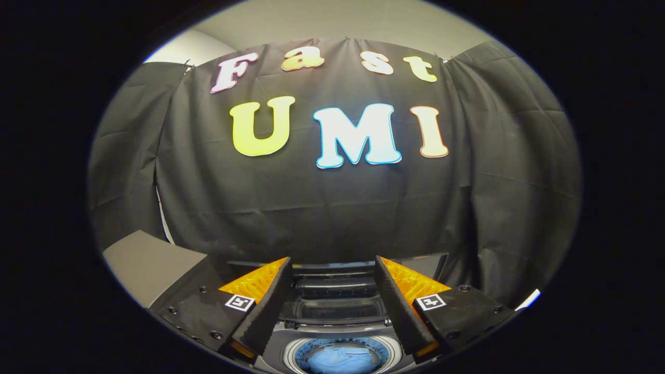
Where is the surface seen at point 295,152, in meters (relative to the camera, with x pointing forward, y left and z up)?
(0.683, 0.172, 0.201)

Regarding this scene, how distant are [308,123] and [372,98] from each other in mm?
329

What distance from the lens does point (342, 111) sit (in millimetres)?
664

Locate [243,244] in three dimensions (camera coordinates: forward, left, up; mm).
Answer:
(714, 456, -286)

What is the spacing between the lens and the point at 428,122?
2.246 feet

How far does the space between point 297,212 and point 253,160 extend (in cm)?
33.1

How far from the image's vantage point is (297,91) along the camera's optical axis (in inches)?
25.67

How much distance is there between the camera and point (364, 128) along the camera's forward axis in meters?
0.668

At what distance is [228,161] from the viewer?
2.144 ft

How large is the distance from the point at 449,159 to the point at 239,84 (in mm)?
1189

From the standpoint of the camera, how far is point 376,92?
2.172 ft

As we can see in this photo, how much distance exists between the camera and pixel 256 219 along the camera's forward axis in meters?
0.706

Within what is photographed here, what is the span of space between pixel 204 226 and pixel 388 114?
42.24 inches

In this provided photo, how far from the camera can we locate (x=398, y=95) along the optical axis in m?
0.668

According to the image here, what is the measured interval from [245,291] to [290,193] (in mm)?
647

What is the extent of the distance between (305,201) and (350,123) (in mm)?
427

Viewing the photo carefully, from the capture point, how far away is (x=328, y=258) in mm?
761

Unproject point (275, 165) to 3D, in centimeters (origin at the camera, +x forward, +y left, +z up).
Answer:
(68.5, 26.3, 14.0)
